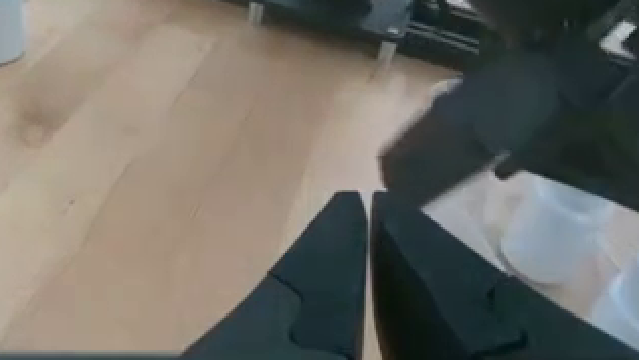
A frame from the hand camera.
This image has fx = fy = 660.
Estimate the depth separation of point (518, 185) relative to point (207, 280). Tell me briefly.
Point (518, 185) is 10.2 cm farther back.
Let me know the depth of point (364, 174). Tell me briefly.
I'd estimate 39.9 cm.
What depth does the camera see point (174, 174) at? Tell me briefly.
Around 36.5 cm.
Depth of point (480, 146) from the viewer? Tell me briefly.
About 17.6 cm from the camera.
